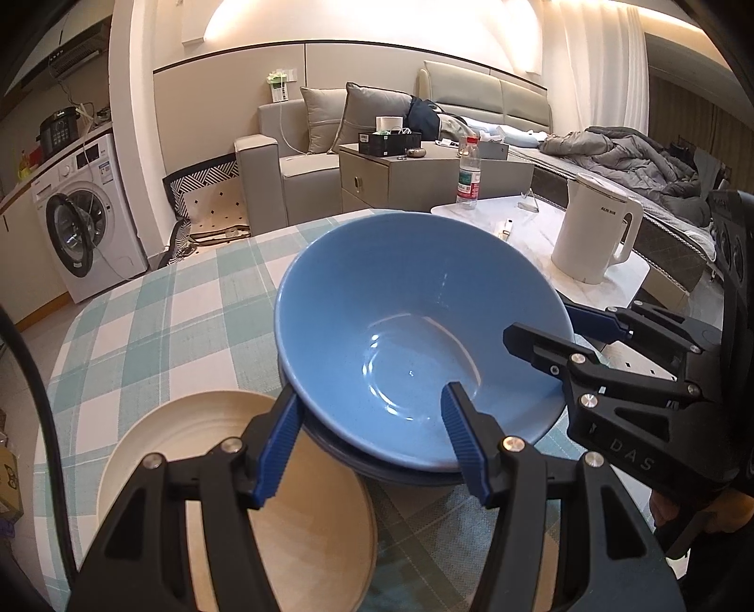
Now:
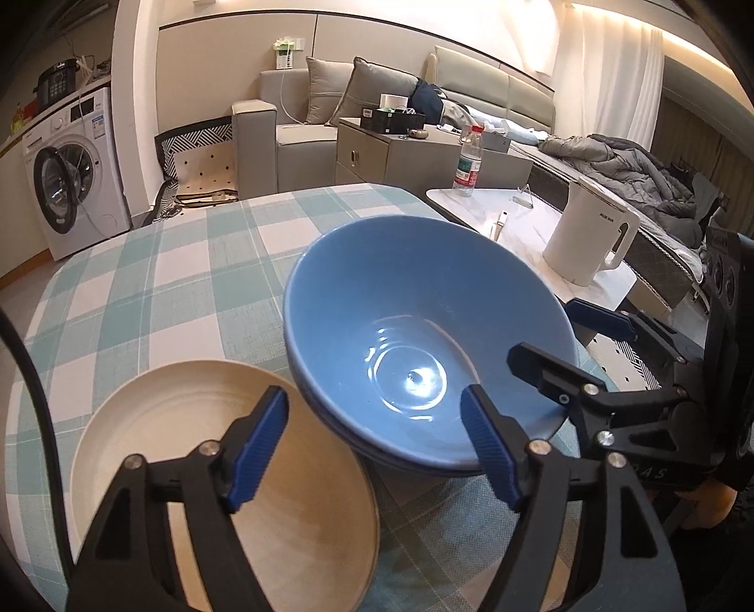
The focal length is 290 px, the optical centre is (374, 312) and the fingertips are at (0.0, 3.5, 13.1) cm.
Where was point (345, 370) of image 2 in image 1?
[341, 380]
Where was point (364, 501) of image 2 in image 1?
[363, 515]
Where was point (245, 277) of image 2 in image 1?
[254, 311]
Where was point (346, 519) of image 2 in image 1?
[348, 531]
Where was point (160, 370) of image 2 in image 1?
[179, 401]
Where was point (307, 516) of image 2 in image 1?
[313, 528]
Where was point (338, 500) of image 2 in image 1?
[341, 514]
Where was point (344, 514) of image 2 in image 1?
[346, 526]
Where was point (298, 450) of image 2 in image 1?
[305, 467]
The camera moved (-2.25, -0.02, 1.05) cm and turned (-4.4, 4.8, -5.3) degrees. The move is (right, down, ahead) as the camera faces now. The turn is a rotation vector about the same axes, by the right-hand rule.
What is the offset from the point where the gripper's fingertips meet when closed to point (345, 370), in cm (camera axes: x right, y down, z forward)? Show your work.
Same point in image 1: (341, 380)
Lens distortion: small
With the camera's turn undone = (341, 380) rotated by (4.4, -4.8, 5.3) degrees = (312, 353)
Parallax in x = 312 - 345 = -33 px
Pixels from centre = 312 - 374 = -62 px
Depth = (focal length × move right - pixels from centre × move ahead) / parallax = (290 × (-2.25) - (-62) × 1.05) / (-33) = (-652.5 - (-65.1)) / (-33) = -587.4 / (-33) = 17.8 cm
Right of the camera = (x - centre x) × depth / focal length = (345 - 374) × 17.8 / 290 = -1.8 cm
Down from the camera = (y - centre y) × depth / focal length = (370 - 312) × 17.8 / 290 = 3.6 cm
From the fingertips = (right, down, depth) - fingertips = (-1.8, 3.6, 17.8) - (0.0, 3.5, 13.1) = (-1.8, 0.1, 4.7) cm
Would the fingertips close on that exact spot? no
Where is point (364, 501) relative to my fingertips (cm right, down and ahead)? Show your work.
Same point in image 1: (363, 515)
Lens distortion: too large to triangulate
Depth by eye ≈ 13.1 cm
Right of the camera ≈ -0.5 cm
Down from the camera ≈ 10.1 cm
From the fingertips = (right, down, depth) - fingertips = (-0.5, 10.1, 13.1) - (0.0, 3.5, 13.1) = (-0.5, 6.6, 0.0) cm
Would the fingertips close on that exact spot? no
